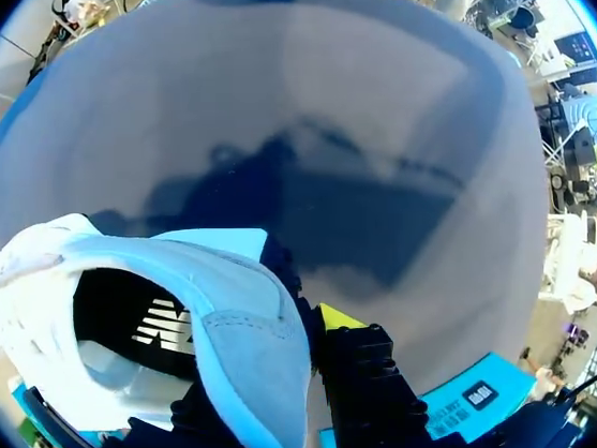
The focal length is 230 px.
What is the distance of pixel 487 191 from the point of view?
232 mm

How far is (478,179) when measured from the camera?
0.227 m

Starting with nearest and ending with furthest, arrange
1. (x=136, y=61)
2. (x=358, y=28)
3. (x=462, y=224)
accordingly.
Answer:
(x=136, y=61), (x=358, y=28), (x=462, y=224)

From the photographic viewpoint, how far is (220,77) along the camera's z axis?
0.174 meters

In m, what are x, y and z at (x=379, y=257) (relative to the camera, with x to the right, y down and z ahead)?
(0.081, 0.034, 0.213)

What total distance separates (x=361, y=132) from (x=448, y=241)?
0.532 ft

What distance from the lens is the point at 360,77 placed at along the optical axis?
193mm

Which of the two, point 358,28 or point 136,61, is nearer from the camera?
point 136,61

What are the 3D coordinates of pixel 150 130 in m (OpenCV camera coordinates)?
(-0.142, -0.089, 0.170)

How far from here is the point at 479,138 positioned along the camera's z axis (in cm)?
22.2

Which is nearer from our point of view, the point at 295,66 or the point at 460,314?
the point at 295,66

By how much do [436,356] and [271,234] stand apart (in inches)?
11.62

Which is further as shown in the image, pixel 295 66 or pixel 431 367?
pixel 431 367

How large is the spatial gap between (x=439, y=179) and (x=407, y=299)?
0.459 feet

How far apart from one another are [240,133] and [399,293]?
225 millimetres

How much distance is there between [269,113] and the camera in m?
0.185

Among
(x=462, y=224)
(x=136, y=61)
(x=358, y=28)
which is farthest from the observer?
(x=462, y=224)

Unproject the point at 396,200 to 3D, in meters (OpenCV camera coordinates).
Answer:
(0.097, -0.023, 0.210)

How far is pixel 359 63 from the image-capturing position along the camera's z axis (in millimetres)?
191

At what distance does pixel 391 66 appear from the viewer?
0.196 m

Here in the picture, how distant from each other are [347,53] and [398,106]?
80mm

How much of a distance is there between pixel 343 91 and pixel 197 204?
0.570 feet

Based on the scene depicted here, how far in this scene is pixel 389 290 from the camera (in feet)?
0.716
